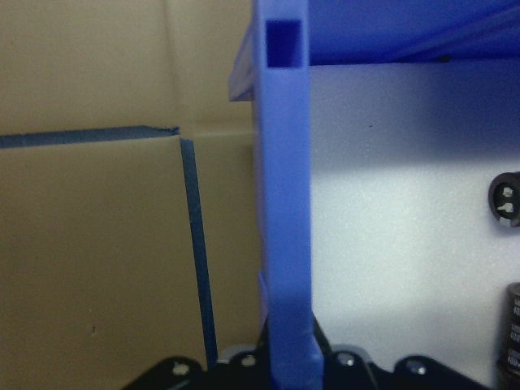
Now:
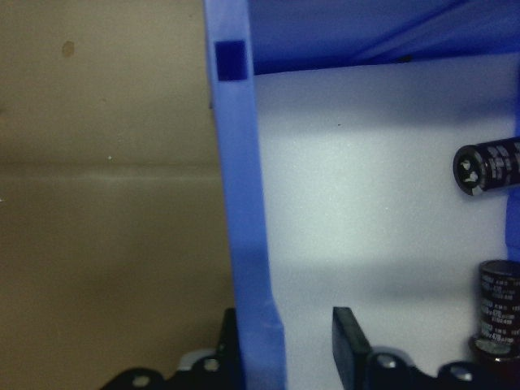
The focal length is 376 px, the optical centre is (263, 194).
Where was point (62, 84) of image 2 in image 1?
out of view
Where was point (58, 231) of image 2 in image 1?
out of view
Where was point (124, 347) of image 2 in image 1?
out of view
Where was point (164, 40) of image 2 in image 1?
out of view
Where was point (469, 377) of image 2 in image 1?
on the gripper
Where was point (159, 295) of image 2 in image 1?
out of view
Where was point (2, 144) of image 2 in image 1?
out of view
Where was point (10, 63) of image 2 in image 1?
out of view
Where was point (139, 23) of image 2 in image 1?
out of view
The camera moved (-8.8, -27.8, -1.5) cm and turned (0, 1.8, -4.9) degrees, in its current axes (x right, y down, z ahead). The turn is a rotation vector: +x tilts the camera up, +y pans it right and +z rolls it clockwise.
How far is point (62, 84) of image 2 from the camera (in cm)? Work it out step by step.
Match in image 1: out of view, so can't triangulate
Estimated depth ≈ 23.0 cm
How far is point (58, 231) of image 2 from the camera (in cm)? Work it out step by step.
Match in image 1: out of view, so can't triangulate
Estimated depth ≈ 24.4 cm
